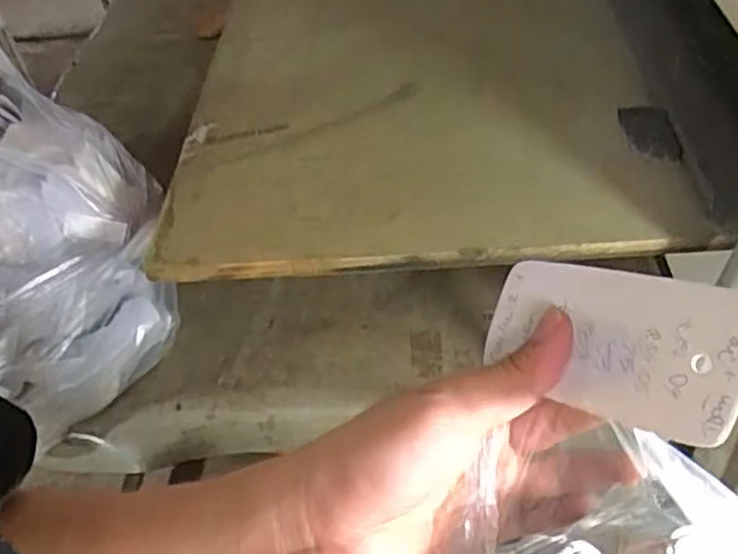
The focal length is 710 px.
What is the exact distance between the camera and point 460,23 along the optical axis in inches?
34.78

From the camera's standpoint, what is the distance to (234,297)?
35.55 inches

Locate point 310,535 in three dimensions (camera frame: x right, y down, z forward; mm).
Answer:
(-22, 96, 264)

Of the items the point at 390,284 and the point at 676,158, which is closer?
the point at 676,158

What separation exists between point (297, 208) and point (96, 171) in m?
0.237

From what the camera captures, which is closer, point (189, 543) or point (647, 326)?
point (647, 326)

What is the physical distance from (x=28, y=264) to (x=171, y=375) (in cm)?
21.2

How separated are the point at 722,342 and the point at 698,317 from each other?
12mm

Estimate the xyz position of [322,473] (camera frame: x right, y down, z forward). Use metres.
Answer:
(-0.017, 0.073, 0.263)

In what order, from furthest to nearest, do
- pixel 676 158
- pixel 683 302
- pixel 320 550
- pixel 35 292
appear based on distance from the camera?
pixel 35 292, pixel 676 158, pixel 320 550, pixel 683 302

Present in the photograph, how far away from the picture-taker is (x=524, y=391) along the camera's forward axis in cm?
25.6

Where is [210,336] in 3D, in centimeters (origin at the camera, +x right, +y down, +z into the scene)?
(-19.2, 7.2, 86.3)

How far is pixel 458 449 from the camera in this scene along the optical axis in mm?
259

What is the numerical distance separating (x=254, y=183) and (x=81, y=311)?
0.239 meters

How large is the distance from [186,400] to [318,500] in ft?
1.796

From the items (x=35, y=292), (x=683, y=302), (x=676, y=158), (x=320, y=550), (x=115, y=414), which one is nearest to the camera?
(x=683, y=302)

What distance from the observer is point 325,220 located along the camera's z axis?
0.589 m

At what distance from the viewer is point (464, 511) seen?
0.278 metres

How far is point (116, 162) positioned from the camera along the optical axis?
0.738 m

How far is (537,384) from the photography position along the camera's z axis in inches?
10.08

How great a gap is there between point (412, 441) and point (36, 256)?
516 mm

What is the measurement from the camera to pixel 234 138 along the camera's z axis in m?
0.707
